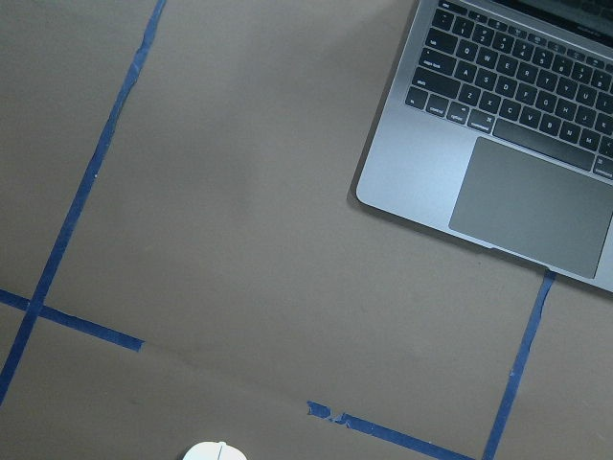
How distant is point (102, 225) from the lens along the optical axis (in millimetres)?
367

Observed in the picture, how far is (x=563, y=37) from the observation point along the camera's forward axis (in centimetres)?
40.1

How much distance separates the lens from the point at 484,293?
15.15 inches

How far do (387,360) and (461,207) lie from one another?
146 mm

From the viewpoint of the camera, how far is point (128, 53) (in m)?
0.377

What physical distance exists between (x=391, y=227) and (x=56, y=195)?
28.0 cm

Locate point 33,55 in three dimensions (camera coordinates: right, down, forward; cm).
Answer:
(-22.9, -14.9, 37.1)

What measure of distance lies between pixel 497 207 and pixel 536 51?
14.7 cm

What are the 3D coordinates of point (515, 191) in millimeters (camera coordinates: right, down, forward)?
(183, -36, 390)

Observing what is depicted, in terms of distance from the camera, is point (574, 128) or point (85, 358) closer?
point (85, 358)

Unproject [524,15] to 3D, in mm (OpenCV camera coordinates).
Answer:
(196, -195, 400)

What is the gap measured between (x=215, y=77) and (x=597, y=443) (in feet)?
1.495

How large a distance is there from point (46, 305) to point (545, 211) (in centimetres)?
42.9

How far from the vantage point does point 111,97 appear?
1.226ft

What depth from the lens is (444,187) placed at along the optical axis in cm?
38.7

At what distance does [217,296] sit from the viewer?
0.370m

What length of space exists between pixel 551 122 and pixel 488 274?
0.485ft

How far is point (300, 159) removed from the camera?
381 mm

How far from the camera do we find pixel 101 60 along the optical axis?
0.375 meters

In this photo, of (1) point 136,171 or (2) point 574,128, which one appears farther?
(2) point 574,128

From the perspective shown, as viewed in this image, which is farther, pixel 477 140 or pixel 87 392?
pixel 477 140
